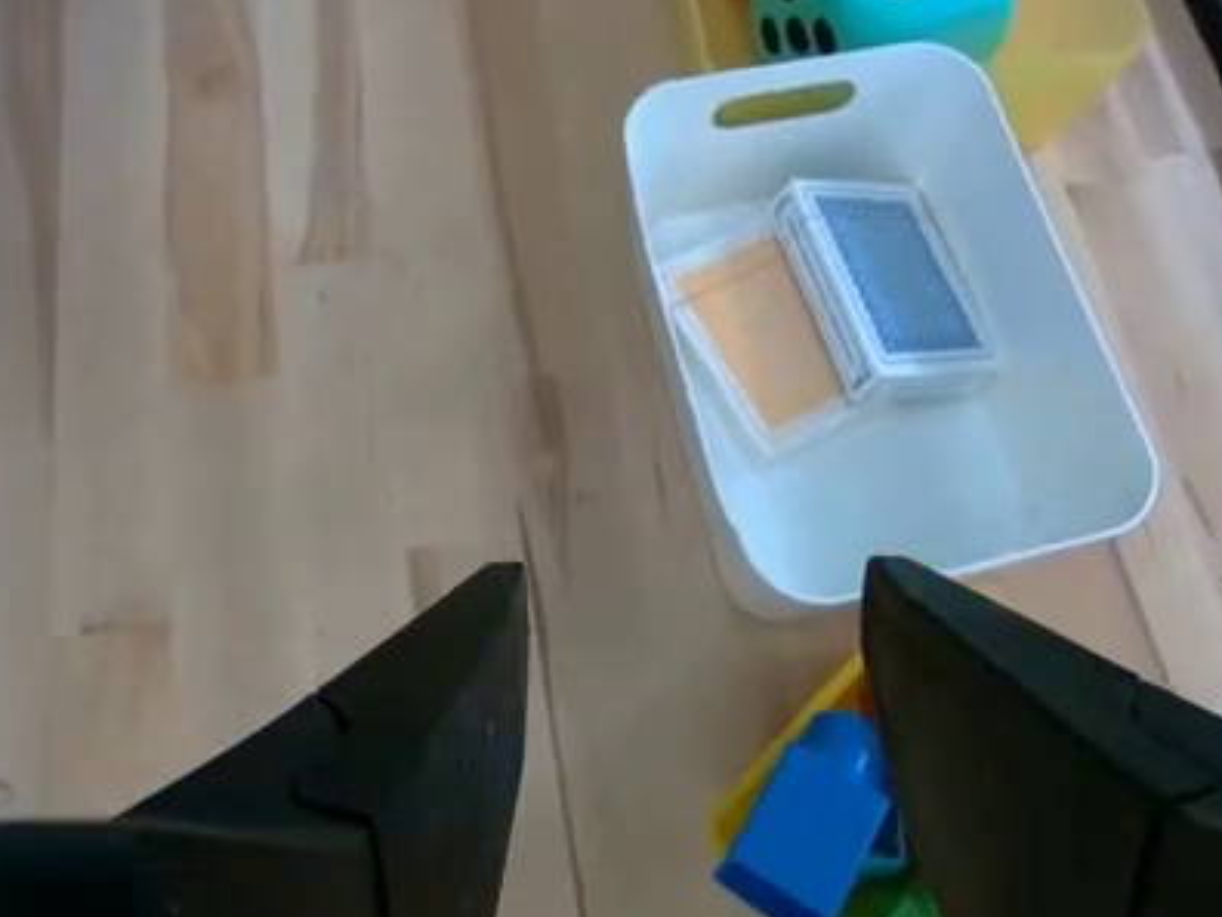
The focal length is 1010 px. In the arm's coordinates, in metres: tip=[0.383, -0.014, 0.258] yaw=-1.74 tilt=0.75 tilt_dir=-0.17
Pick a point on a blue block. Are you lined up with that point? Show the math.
Blue block: at (816, 822)
Going straight down, the gripper lands at: (653, 785)
Offset right in the image ≈ 0.042 m
Offset up in the image ≈ -0.015 m
Image right, in the arm's axes = (cos(yaw), sin(yaw)) = (cos(-1.74), sin(-1.74)) = (-0.168, -0.986)
Image up, in the arm's axes = (-sin(yaw), cos(yaw)) = (0.986, -0.168)
Move = offset right * image right + offset up * image up = 0.042 * (-0.168, -0.986) + (-0.015) * (0.986, -0.168) = (-0.022, -0.039) m
New position = tip + move = (0.383, -0.014) + (-0.022, -0.039) = (0.361, -0.053) m
Length of the move = sqrt((-0.022)^2 + (-0.039)^2) = 0.045 m
Lined up (within 0.02 m)? 0.045 >= 0.02, so no
